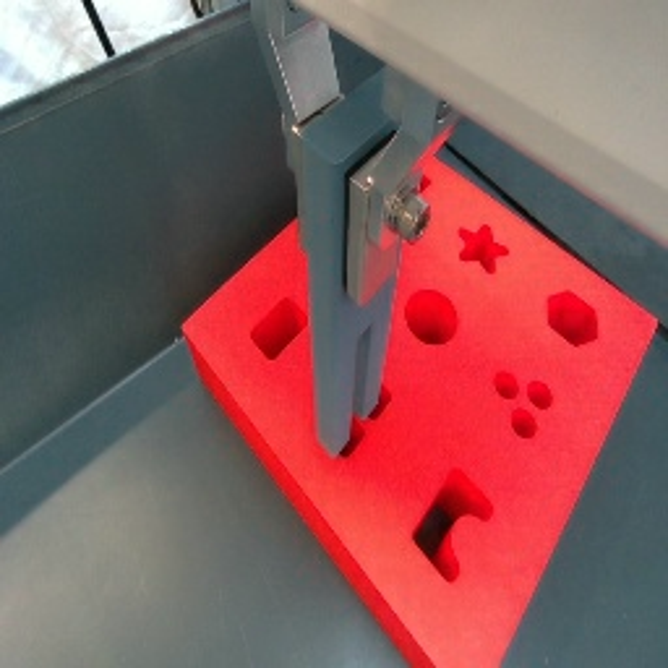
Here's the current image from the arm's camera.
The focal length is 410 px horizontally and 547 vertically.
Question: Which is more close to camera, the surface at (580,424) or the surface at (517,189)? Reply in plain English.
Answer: Looking at the surface at (580,424) and the surface at (517,189), the camera sits closer to the surface at (580,424).

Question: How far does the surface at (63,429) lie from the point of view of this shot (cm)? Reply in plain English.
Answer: The camera sees the surface at (63,429) at a depth of 28.9 centimeters.

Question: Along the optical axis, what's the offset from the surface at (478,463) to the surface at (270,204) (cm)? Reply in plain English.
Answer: The depth of the surface at (270,204) exceeds that of the surface at (478,463) by 10.1 centimeters.

